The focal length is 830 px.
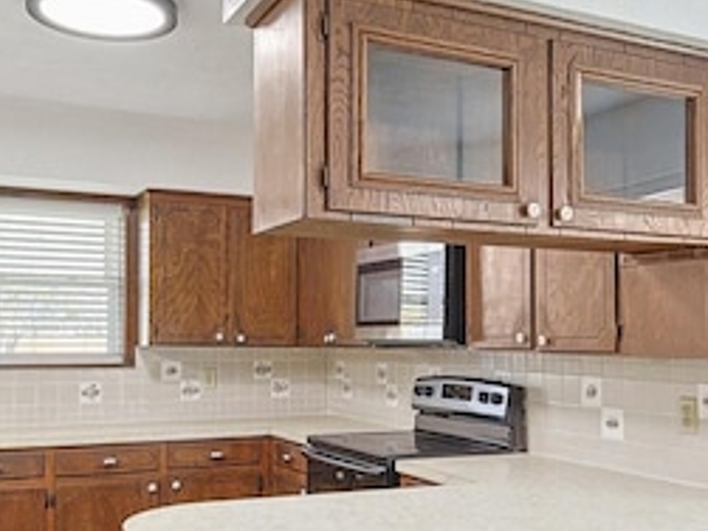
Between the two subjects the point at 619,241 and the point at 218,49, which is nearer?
the point at 619,241

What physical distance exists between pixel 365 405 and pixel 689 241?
2.65 meters

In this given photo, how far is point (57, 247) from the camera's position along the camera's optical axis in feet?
14.6

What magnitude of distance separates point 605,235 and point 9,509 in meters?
2.94

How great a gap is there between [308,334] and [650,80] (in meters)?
2.68

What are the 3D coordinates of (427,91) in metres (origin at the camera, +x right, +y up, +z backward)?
(0.17, 0.39, -1.94)

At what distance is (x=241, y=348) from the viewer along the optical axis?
188 inches

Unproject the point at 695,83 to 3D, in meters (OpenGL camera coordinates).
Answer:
(0.93, 0.49, -2.29)

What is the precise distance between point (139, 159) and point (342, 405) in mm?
1805

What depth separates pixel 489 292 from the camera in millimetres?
3098

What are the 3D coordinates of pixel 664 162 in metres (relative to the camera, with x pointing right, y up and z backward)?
(0.83, 0.27, -2.25)

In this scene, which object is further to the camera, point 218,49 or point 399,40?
point 218,49

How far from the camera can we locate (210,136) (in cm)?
463

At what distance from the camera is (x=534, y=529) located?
1951mm

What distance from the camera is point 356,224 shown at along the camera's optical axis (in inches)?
72.8

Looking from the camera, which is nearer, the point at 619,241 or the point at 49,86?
the point at 619,241

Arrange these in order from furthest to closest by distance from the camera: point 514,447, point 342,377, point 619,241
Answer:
point 342,377 → point 514,447 → point 619,241

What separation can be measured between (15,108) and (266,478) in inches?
88.3

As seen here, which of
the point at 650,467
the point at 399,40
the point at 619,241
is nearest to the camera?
the point at 399,40

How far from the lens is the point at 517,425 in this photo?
327 cm

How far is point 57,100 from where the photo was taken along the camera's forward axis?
4.20 meters

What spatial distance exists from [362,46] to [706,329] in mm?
1245

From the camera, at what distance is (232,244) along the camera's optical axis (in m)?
4.50
